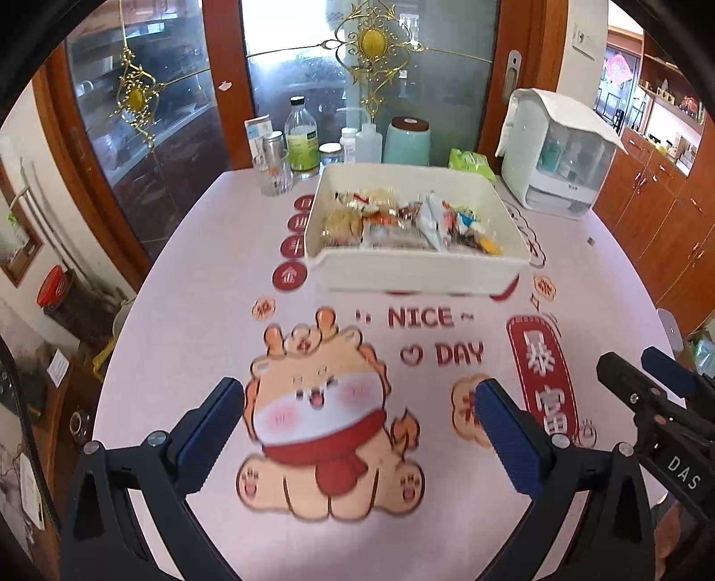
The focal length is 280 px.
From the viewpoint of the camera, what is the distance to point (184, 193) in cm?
80.4

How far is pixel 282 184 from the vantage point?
1.827 ft

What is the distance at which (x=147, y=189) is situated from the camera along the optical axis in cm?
74.8

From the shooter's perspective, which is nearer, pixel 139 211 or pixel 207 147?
pixel 207 147

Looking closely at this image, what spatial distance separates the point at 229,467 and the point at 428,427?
0.23 meters

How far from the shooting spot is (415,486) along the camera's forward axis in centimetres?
24.1

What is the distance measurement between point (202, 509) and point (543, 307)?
56.1 cm

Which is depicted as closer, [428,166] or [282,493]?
[282,493]

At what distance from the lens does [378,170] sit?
1.529 feet

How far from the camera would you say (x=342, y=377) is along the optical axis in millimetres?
318

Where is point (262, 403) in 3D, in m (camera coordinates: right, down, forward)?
(-0.110, 0.119, 0.297)

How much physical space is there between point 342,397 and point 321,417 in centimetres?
3.4

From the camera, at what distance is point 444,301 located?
15.10 inches

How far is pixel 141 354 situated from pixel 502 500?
0.53m

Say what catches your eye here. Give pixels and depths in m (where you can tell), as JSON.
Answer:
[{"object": "white bin", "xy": [416, 271], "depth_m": 0.349}, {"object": "snacks", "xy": [402, 221]}]

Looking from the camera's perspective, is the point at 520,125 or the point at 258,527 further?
the point at 520,125

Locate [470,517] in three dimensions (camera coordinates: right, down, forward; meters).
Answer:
(0.125, 0.234, 0.212)

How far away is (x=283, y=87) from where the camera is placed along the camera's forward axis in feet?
1.62
